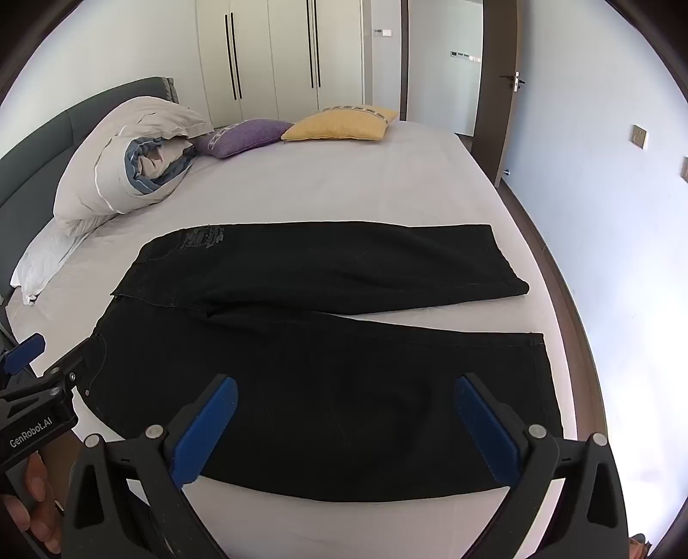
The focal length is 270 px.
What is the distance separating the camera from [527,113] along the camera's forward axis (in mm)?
1143

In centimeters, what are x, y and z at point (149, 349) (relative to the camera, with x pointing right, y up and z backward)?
(-24.7, -6.4, -25.7)

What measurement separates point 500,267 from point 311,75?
1970 mm

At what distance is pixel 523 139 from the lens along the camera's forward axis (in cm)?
129.1

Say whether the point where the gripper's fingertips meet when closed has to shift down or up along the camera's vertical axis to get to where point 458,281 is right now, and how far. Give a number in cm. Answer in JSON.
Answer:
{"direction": "up", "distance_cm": 5.9}

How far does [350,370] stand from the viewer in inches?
9.94

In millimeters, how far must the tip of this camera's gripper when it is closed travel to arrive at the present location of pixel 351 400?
120

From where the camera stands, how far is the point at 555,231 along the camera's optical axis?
111.4 centimetres

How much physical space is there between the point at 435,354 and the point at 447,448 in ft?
0.340

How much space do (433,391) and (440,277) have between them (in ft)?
0.519

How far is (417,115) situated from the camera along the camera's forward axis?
2.404m

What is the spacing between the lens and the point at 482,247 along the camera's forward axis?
381 mm

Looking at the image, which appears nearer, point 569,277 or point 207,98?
point 569,277

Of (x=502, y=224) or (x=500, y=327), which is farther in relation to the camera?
(x=502, y=224)

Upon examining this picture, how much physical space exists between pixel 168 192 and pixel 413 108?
110.57 inches

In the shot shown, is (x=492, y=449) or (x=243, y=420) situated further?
(x=243, y=420)

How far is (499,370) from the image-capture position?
10.19 inches

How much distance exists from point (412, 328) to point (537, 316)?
219mm

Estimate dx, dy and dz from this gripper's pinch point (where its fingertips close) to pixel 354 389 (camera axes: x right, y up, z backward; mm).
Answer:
(5, -50, -111)

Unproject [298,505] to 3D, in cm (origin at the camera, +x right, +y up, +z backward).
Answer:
(-4.6, -19.6, -18.9)

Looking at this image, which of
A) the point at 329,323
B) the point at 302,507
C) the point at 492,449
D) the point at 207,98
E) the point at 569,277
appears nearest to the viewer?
the point at 492,449

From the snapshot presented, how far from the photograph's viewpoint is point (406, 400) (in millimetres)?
236

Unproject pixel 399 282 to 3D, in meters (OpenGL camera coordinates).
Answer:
(0.068, 0.020, -0.338)

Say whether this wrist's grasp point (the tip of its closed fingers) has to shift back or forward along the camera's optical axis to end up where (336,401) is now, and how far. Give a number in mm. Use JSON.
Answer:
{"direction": "forward", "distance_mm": 103}

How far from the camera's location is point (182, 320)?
11.09 inches

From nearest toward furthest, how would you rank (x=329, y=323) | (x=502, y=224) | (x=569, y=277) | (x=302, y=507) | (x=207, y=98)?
1. (x=302, y=507)
2. (x=329, y=323)
3. (x=502, y=224)
4. (x=569, y=277)
5. (x=207, y=98)

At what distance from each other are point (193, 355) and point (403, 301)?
25.8 cm
